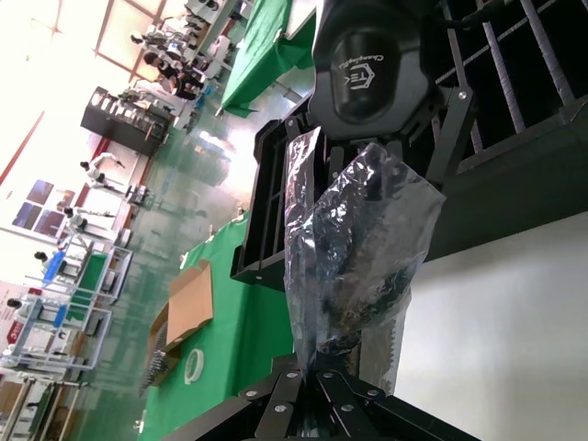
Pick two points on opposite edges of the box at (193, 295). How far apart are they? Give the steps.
Real size ≈ 31.5 cm
Edge pixels: (166, 354), (209, 262)
Size in the image = sqrt((209 - 166)^2 + (354 - 262)^2) = 102 px
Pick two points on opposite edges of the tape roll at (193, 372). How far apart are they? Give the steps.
Real size ≈ 9.0 cm
Edge pixels: (194, 349), (194, 381)
Size in the image = 381 - 349 = 32 px
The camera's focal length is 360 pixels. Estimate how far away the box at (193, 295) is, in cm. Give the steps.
Depth = focal length * real size / size in the image = 360 * 31.5 / 102 = 111.2 cm
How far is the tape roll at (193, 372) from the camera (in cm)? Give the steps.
Depth = focal length * real size / size in the image = 360 * 9.0 / 32 = 101.2 cm
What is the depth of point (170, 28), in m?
5.47
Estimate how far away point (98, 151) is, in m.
7.56
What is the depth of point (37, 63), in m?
7.07
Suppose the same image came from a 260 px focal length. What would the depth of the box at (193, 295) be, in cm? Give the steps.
Depth = focal length * real size / size in the image = 260 * 31.5 / 102 = 80.3 cm
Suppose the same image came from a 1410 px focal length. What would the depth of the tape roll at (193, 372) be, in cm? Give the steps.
Depth = focal length * real size / size in the image = 1410 * 9.0 / 32 = 396.6 cm
